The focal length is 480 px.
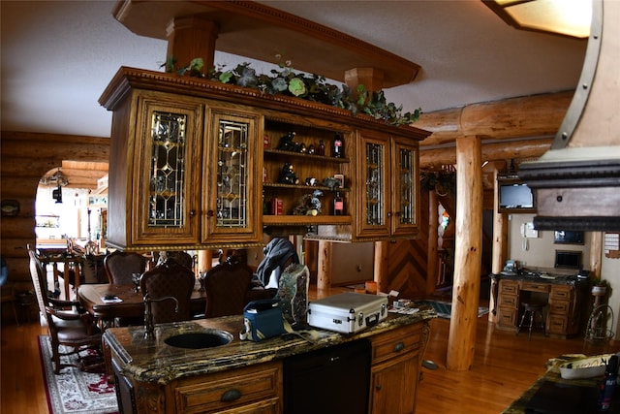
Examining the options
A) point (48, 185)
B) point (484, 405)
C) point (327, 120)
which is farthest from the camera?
point (48, 185)

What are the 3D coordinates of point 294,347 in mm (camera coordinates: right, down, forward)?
(-86, 753, 2561)

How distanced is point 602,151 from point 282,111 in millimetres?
2193

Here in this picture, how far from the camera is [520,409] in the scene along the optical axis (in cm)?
187

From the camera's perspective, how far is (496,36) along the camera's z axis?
3150 millimetres

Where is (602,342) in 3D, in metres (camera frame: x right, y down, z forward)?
(3.43, 1.59, 5.61)

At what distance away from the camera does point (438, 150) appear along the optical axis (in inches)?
307

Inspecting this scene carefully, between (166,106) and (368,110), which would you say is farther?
(368,110)

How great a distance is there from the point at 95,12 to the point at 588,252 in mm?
7076

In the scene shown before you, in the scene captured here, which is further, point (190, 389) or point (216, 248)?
point (216, 248)

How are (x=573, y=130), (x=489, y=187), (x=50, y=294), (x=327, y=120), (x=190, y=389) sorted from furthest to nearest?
(x=489, y=187)
(x=50, y=294)
(x=327, y=120)
(x=190, y=389)
(x=573, y=130)

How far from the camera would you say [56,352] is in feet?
15.3

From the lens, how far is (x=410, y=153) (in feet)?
12.9

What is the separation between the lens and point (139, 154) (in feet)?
8.16

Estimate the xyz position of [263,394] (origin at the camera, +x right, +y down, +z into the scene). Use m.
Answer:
(-0.24, 0.96, 2.44)

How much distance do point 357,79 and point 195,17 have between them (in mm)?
1410

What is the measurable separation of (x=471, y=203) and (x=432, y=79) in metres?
1.52

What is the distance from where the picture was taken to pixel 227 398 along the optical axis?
7.54ft

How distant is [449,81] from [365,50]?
125 cm

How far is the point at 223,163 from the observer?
2.79 m

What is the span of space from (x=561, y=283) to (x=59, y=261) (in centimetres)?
716

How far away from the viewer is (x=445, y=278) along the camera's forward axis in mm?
11508

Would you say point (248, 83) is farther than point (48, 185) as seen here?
No
